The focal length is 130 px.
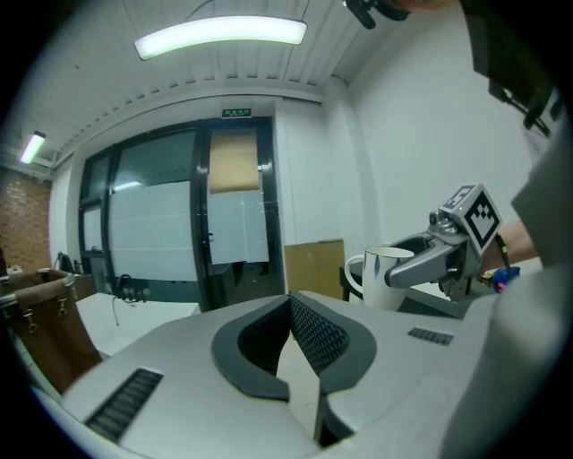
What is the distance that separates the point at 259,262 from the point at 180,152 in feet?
5.678

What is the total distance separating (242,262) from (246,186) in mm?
884

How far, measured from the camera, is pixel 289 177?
1275mm

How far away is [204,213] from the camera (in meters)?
1.400

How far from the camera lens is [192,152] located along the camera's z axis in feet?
4.364

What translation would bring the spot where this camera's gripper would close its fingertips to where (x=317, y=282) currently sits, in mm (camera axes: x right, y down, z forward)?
(273, 493, 1181)

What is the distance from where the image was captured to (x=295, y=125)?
4.212 feet

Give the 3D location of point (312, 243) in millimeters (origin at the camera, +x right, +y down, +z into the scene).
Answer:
(219, 144, 1288)

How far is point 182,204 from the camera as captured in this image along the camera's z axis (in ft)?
4.353

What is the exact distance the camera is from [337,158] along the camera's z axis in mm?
1266

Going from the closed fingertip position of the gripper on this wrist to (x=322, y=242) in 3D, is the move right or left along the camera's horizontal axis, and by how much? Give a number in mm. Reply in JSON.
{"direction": "right", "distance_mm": 322}

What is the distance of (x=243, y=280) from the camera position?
1529mm

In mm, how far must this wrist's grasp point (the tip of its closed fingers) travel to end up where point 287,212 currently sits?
1184

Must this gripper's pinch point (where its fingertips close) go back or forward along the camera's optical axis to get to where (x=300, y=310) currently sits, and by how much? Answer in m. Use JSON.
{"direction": "back", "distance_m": 0.022}

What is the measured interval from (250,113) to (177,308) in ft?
6.694

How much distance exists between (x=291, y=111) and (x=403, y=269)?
1815mm

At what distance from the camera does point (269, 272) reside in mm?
1574

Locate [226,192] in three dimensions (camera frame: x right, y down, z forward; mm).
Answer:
(-732, -420, 1457)

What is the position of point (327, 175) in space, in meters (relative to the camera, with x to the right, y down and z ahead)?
(0.402, -0.566, 1.356)

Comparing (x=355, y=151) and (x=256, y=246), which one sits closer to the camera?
(x=355, y=151)

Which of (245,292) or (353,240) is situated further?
(245,292)

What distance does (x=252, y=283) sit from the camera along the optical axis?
1551mm

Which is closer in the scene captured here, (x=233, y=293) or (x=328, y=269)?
(x=328, y=269)

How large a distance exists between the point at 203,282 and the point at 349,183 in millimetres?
1895

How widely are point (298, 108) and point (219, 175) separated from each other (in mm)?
1238
